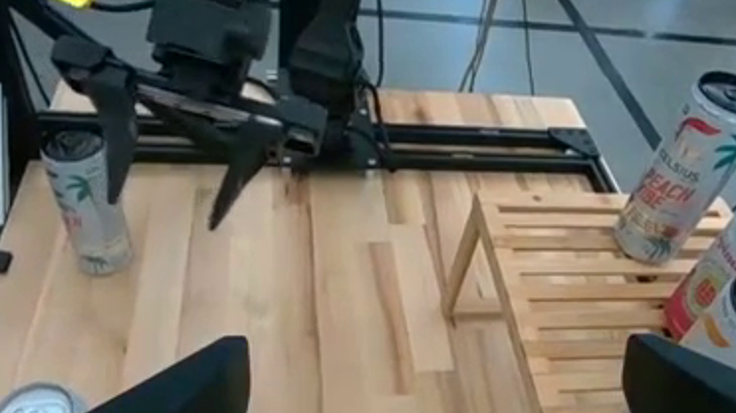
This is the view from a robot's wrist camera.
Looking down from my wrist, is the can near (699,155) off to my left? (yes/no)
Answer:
no
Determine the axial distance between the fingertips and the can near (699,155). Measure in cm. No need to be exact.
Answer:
approximately 36 centimetres
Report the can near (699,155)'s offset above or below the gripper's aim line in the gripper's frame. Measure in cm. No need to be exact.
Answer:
down by 4 centimetres
